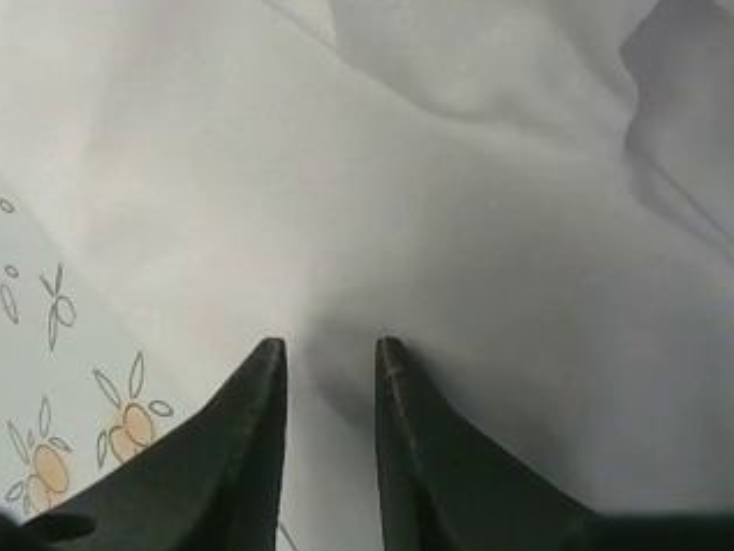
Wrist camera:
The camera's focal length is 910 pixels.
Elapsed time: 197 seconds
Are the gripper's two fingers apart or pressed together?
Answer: The two fingers are apart, with a gap between their tips.
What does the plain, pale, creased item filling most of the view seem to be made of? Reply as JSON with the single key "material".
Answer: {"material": "fabric"}
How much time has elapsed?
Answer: 197 seconds
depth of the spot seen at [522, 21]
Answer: 12 cm.
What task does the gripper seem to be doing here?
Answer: It seems to be handling a piece of cloth, perhaps to fold it or pick it up.
